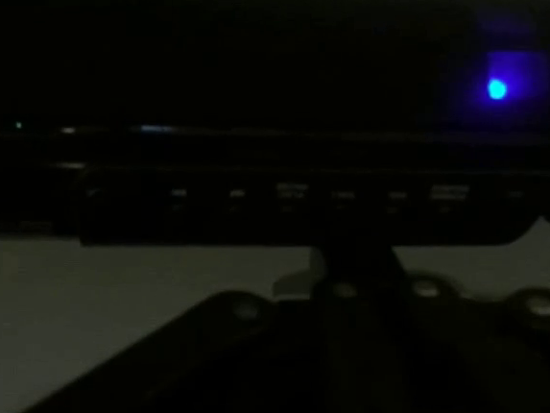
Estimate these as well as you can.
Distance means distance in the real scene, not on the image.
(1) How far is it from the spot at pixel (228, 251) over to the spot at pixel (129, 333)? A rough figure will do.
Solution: 5cm.
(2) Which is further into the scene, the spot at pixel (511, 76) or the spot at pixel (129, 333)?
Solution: The spot at pixel (129, 333).
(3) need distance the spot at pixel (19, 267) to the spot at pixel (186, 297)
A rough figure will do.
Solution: 6cm.
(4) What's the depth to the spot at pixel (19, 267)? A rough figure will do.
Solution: 25cm.
